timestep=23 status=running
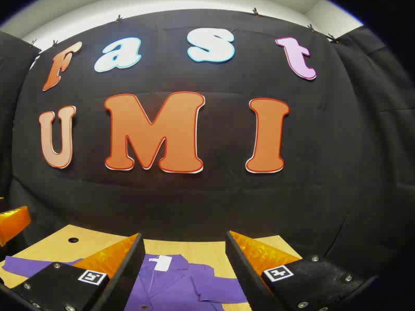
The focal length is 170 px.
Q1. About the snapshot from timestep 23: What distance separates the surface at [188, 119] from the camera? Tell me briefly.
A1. The surface at [188, 119] sits 51.3 cm from the camera.

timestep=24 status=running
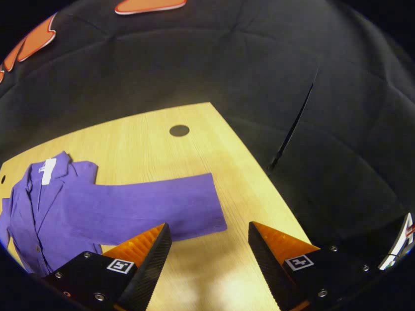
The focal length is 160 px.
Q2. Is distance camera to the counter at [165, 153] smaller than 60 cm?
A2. yes

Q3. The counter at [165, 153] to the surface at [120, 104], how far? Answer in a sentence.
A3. The vector from the counter at [165, 153] to the surface at [120, 104] has a length of 24.4 cm.

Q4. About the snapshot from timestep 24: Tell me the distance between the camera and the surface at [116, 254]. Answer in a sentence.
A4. The distance between the lens and the surface at [116, 254] is 7.4 cm.

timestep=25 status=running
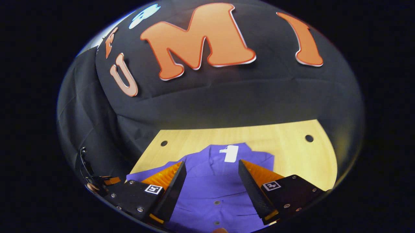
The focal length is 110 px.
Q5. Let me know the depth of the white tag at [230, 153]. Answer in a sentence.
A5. The range from the camera to the white tag at [230, 153] is 42.6 cm.

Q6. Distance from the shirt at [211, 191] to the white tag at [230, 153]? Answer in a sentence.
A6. In the real scene, the white tag at [230, 153] and the shirt at [211, 191] are separated by 20.5 cm, point to point.

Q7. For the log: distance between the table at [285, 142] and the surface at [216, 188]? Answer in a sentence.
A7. The direct distance between the table at [285, 142] and the surface at [216, 188] works out to 37.9 cm.

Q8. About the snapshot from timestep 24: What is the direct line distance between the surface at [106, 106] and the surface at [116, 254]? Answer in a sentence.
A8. Going straight from the surface at [106, 106] to the surface at [116, 254] covers 46.6 cm.

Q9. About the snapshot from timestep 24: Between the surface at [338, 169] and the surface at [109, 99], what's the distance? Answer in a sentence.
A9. The actual distance between the surface at [338, 169] and the surface at [109, 99] is close to 89.0 cm.

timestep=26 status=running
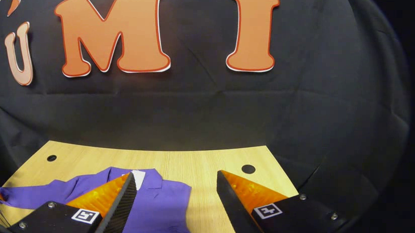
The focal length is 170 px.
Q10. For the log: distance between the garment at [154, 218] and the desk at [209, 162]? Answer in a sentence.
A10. The real-world distance between the garment at [154, 218] and the desk at [209, 162] is approximately 32.1 cm.

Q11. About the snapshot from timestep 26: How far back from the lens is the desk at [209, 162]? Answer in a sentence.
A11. From the look of it, the desk at [209, 162] is 60.0 cm from the camera.

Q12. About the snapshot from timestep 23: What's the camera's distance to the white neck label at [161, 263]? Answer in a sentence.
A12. The camera is separated from the white neck label at [161, 263] by 46.6 cm.

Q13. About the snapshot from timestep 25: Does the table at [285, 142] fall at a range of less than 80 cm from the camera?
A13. yes

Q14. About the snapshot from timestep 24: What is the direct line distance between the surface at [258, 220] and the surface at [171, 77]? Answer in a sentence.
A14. The real-world distance between the surface at [258, 220] and the surface at [171, 77] is approximately 44.5 cm.

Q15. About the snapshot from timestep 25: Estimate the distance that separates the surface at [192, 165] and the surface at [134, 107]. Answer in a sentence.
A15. Measured point to point, the surface at [192, 165] and the surface at [134, 107] are 54.3 cm apart.

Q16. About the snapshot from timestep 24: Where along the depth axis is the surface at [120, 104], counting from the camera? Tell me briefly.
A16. The camera depth at the surface at [120, 104] is 40.7 cm.

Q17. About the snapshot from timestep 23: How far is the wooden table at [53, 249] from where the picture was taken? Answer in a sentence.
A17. The camera is separated from the wooden table at [53, 249] by 35.8 cm.

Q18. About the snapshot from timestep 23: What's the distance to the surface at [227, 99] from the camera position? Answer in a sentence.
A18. In camera coordinates, the surface at [227, 99] has a depth of 51.1 cm.

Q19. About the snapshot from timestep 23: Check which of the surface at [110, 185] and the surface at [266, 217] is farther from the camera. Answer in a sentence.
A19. Of the surface at [110, 185] and the surface at [266, 217], the camera is farther from the surface at [266, 217].

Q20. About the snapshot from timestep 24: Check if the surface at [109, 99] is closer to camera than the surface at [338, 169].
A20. yes

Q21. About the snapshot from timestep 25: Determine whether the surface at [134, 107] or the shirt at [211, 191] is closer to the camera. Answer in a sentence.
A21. Between the surface at [134, 107] and the shirt at [211, 191], the lens is nearest to the shirt at [211, 191].

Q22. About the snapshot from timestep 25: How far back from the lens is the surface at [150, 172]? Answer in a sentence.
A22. From where the picture was taken, the surface at [150, 172] is about 40.8 cm away.

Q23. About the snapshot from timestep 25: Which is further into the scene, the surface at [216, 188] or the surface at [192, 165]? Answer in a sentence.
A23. For the surface at [216, 188] versus the surface at [192, 165], the deeper object is the surface at [192, 165].

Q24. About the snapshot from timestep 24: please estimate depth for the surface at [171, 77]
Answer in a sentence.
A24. The z-distance from the camera to the surface at [171, 77] is 38.5 cm.

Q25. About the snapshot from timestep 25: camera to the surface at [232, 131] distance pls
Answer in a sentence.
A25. The picture puts the surface at [232, 131] at a depth of 56.0 cm.

